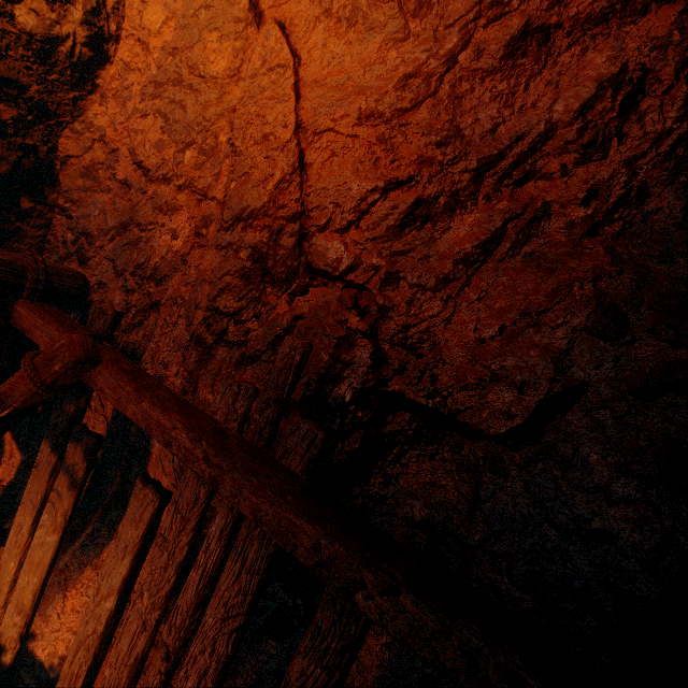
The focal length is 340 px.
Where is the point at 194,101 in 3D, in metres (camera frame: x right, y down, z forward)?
(-1.14, -1.85, 2.62)

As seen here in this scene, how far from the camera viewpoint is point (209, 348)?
233cm

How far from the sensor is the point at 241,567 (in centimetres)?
182

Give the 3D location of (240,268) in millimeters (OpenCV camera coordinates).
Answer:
(-716, -523, 2375)

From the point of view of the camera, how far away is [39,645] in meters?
2.58

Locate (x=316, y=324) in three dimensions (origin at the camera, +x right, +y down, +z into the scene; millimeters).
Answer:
(-168, -122, 2113)

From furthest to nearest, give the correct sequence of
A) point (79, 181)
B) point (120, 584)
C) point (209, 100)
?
1. point (79, 181)
2. point (209, 100)
3. point (120, 584)

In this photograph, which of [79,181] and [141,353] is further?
[79,181]

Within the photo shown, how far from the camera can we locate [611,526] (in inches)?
51.3

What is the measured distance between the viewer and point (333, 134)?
201 centimetres

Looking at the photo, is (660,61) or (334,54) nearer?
(660,61)

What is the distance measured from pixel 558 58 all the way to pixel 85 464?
3.76 meters

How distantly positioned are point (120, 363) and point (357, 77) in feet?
7.35

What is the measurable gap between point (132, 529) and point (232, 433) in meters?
1.06

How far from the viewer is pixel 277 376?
1842 millimetres

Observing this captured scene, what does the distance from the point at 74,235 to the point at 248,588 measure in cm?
319

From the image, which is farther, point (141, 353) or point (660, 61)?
point (141, 353)

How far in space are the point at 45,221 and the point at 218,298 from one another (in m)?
2.03

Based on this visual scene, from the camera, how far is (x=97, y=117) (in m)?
2.93

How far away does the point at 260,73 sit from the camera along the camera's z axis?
99.7 inches

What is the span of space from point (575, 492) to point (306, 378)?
4.56 ft

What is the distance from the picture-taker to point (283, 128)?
7.29 ft

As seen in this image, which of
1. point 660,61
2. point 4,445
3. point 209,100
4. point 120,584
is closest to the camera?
point 660,61
